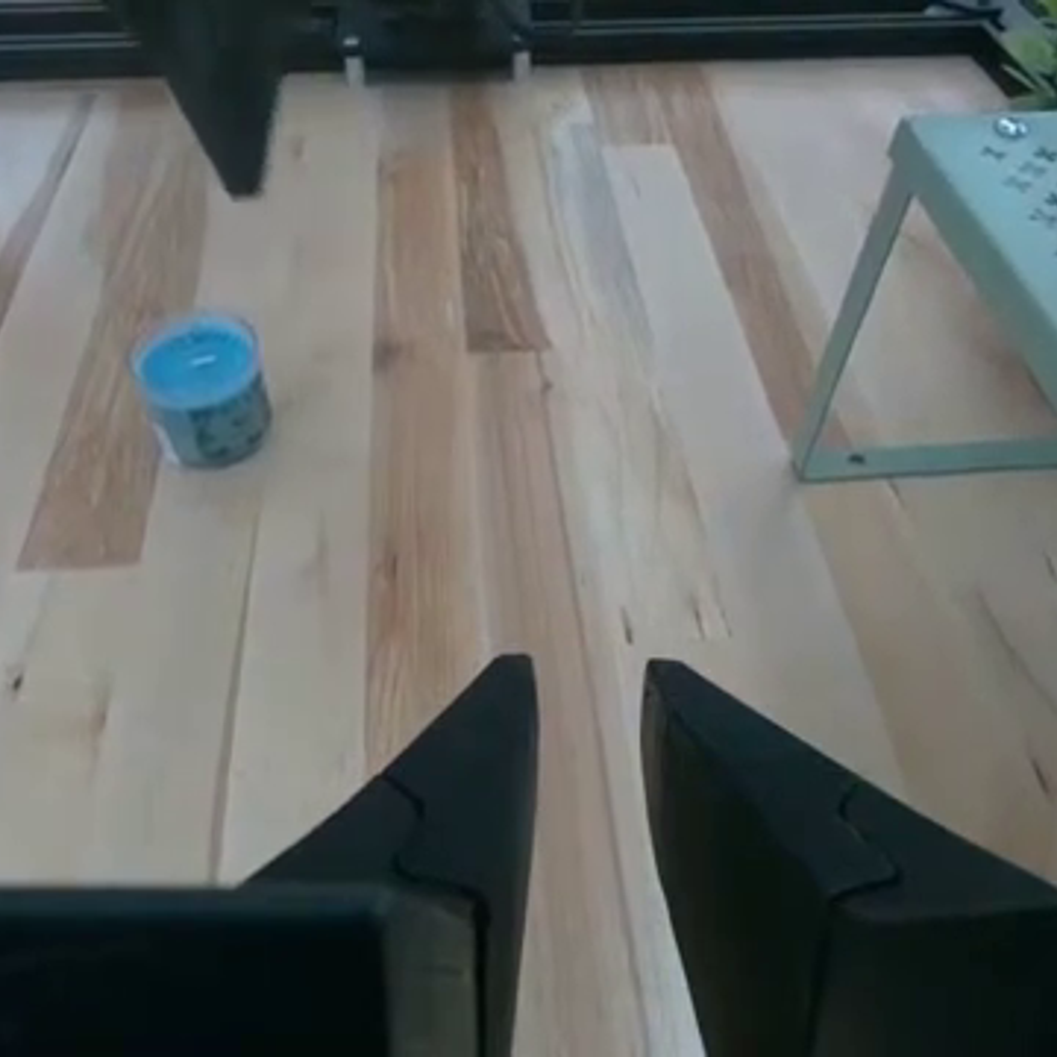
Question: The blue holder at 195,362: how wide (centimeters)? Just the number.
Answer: 4.5

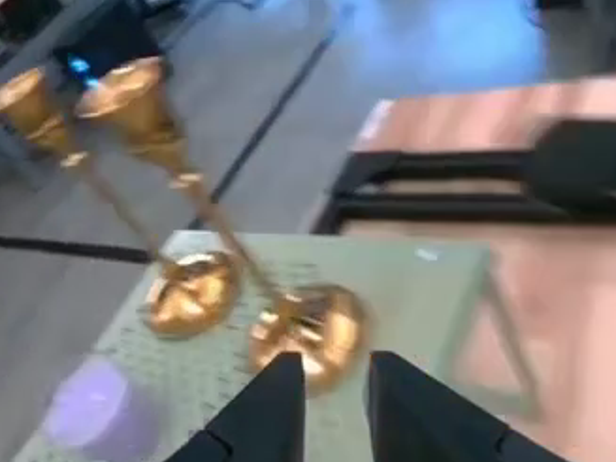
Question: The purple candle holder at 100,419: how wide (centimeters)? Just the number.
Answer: 4.1

